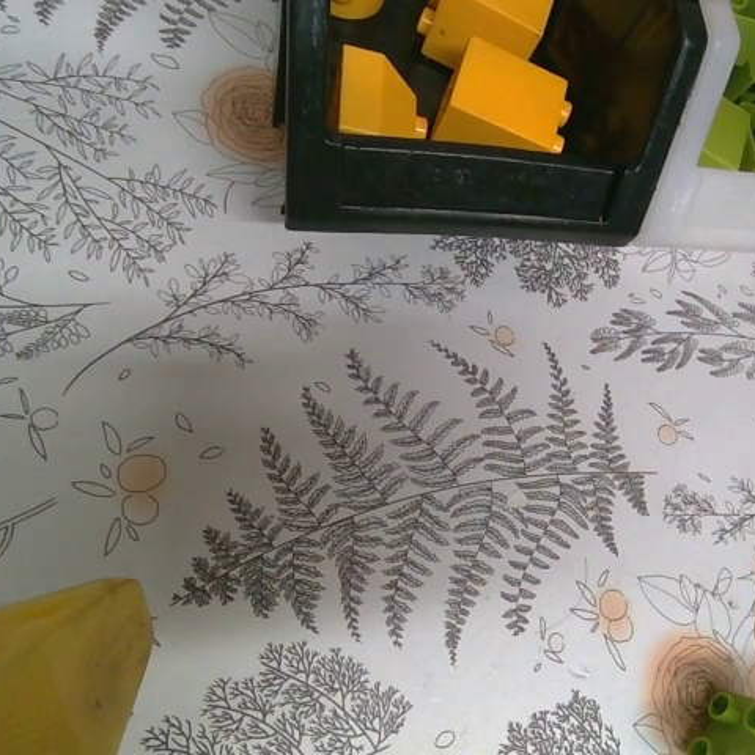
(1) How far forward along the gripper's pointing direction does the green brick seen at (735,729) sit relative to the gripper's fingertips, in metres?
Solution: Looks like 0.055 metres.
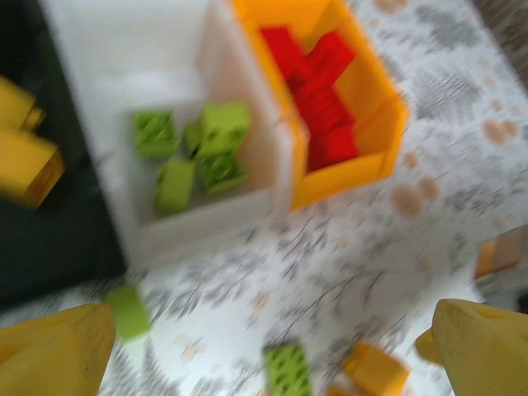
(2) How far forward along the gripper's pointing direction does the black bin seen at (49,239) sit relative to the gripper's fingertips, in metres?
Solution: Looks like 0.112 metres.
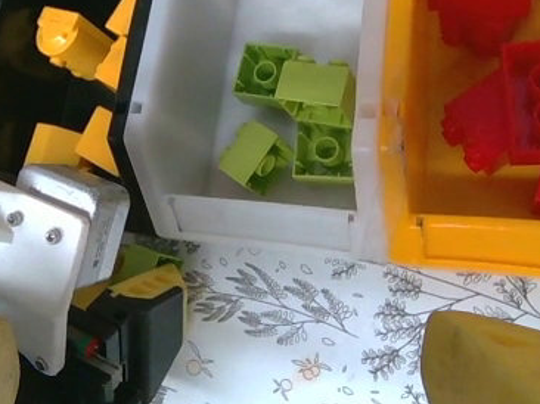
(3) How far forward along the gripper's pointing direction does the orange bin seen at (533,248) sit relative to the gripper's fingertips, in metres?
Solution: Looks like 0.113 metres.
